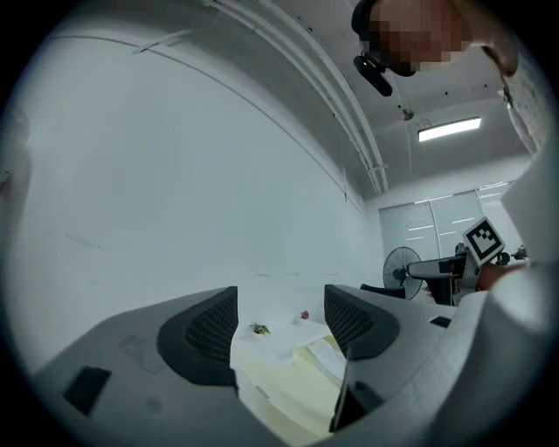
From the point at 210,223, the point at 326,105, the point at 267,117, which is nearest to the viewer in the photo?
the point at 210,223

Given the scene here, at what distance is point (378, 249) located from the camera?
7.234ft

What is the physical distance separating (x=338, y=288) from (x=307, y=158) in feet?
4.089

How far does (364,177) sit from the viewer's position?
273.2 cm

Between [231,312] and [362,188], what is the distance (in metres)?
3.378

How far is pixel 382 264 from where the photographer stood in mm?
2103

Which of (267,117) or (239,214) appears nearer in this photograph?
(239,214)

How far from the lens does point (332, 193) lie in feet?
4.522

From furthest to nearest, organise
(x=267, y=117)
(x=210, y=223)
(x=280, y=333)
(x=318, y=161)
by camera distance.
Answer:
(x=318, y=161) → (x=267, y=117) → (x=280, y=333) → (x=210, y=223)

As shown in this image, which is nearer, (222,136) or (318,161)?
(222,136)

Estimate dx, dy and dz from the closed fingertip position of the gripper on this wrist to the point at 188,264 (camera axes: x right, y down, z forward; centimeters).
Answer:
(-34.1, 9.6, 29.3)

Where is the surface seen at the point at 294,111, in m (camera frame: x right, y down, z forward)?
(0.153, -1.273, 1.236)

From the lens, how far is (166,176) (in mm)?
384

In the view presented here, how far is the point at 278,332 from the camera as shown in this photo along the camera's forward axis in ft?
1.849

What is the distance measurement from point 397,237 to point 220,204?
2978 mm

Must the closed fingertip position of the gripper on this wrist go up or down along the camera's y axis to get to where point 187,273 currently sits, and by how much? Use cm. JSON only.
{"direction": "down", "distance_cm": 12.9}

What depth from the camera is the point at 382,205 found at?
2371 millimetres

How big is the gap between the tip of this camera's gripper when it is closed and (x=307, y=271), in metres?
0.812

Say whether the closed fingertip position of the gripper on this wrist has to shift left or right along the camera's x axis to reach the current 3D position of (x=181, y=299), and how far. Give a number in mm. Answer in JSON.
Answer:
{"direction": "left", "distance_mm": 63}

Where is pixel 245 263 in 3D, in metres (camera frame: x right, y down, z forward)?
(-0.159, 0.183, 0.566)

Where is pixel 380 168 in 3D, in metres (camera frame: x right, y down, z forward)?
(1.583, -0.875, 1.730)

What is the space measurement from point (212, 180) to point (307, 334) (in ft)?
2.877

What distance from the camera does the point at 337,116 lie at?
46.19 inches

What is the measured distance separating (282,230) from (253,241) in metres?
0.208

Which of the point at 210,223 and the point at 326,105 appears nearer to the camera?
the point at 210,223

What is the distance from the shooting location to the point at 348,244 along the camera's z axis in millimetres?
1474

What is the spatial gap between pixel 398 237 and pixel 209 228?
302.0 centimetres
